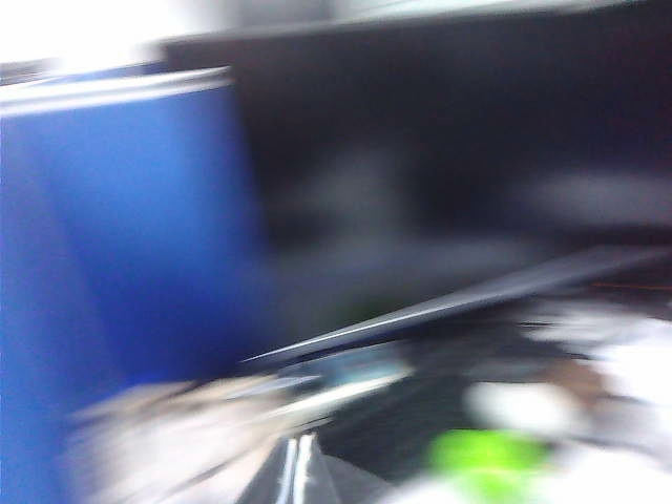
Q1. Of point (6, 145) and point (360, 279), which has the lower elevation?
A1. Point (360, 279) is lower.

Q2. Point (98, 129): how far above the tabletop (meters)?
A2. It's 0.378 meters up.

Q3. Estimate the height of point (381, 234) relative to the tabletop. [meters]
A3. Its height is 0.223 meters.

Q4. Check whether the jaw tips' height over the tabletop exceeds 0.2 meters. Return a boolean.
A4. true

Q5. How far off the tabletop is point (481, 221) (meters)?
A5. It's 0.205 meters up.

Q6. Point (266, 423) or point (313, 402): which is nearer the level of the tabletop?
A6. Point (313, 402) is lower.

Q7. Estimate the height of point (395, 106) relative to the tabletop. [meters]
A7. It's 0.366 meters up.

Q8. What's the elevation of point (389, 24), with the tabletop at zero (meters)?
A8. It's 0.446 meters up.

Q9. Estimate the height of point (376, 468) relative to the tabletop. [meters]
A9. It's 0.000 meters up.

